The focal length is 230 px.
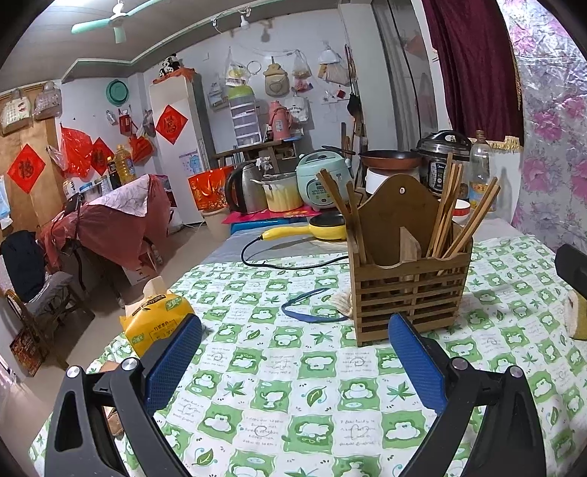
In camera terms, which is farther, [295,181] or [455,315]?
[295,181]

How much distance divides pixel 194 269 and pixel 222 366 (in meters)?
0.391

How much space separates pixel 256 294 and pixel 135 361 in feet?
1.215

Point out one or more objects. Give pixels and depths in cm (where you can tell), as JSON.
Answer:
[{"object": "slatted wooden utensil holder", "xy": [408, 295], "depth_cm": 23.3}, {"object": "green-checked tablecloth", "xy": [295, 390], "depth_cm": 21.7}, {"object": "black power cord", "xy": [293, 268]}, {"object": "yellow tissue pack", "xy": [155, 322], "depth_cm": 27.3}, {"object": "blue band", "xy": [306, 310]}]

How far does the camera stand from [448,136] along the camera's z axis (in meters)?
0.757

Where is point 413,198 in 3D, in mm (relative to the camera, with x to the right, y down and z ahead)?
(144, -50, 251)

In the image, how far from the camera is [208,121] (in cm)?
223.1

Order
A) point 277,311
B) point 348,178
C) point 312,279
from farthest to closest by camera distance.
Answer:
point 348,178, point 312,279, point 277,311

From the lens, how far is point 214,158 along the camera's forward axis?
7.701 ft

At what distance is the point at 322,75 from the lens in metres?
1.890

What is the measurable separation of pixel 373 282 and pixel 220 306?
0.283 meters

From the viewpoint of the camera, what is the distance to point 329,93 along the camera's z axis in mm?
1978

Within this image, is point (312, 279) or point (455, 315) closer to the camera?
point (455, 315)

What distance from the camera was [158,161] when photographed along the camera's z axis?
7.975ft

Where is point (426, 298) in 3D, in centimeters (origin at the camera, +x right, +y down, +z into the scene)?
(15.9, 7.0, 23.8)

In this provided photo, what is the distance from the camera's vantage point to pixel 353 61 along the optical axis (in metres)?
1.654

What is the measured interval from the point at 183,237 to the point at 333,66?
2.355 metres

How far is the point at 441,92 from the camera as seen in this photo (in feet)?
2.825
